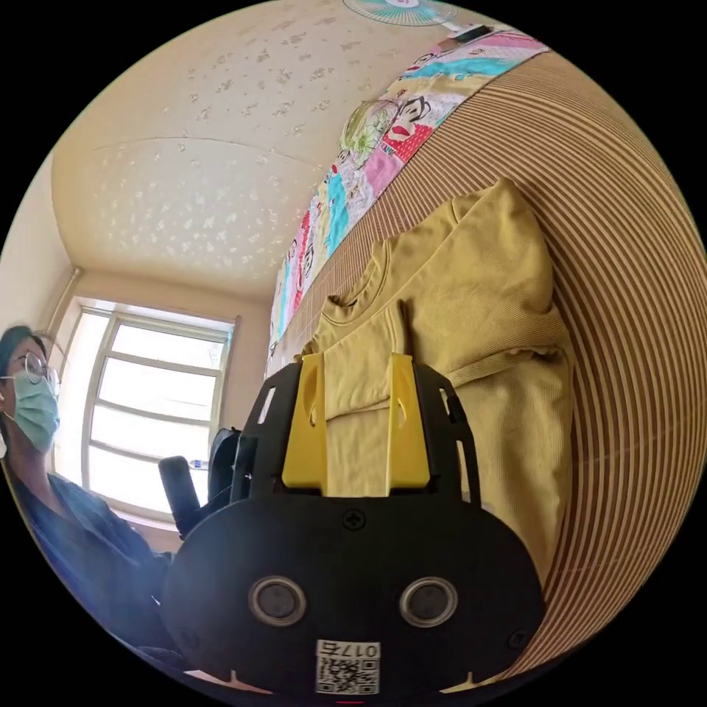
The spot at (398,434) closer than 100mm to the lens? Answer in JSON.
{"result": true}
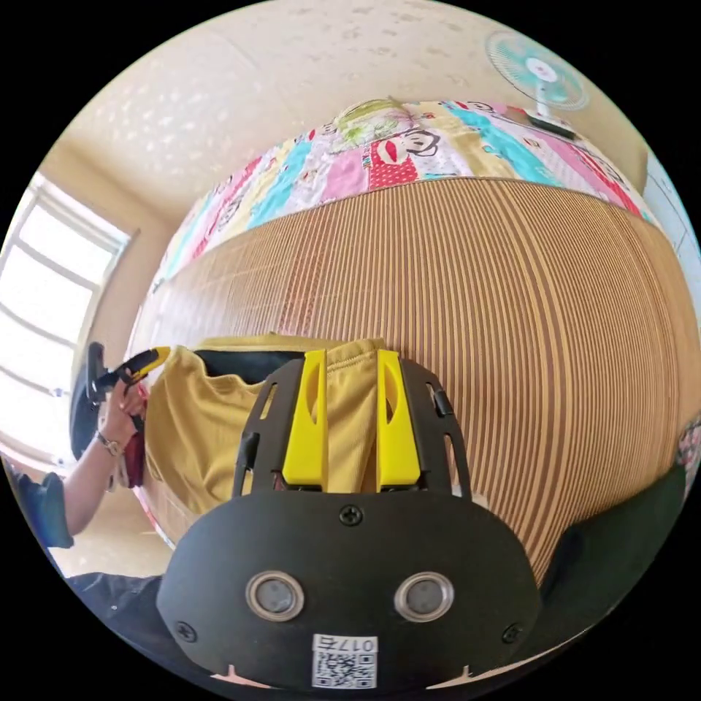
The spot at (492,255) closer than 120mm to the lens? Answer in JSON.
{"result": false}
